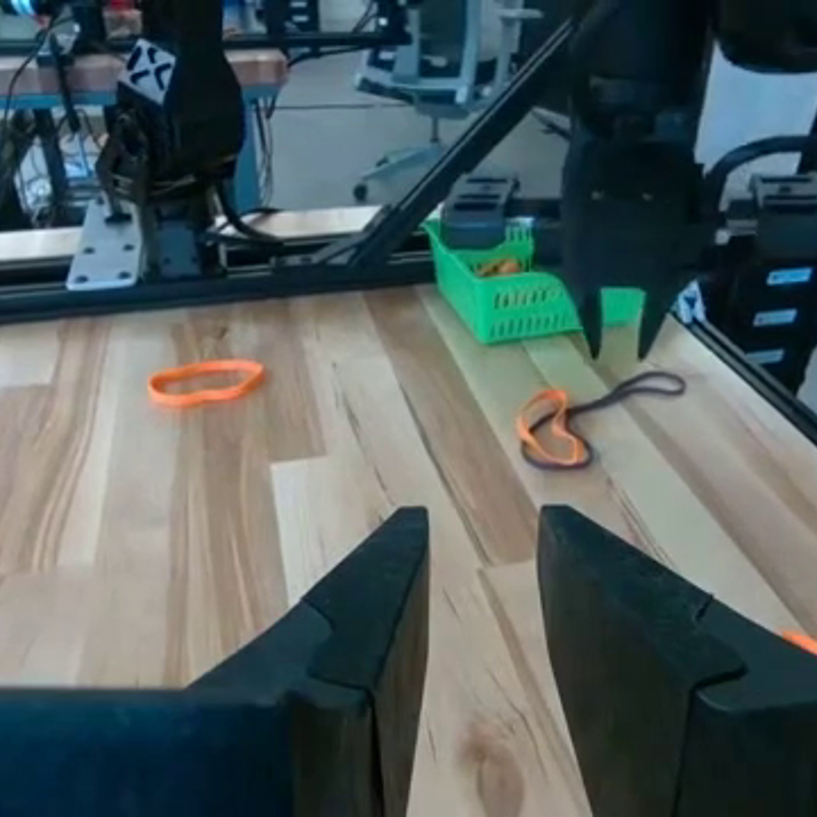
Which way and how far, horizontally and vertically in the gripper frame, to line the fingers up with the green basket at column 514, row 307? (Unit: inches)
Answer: 2.0 in right / 1.9 in down.
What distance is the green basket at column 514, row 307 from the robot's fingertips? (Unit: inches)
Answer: About 16.1 in.
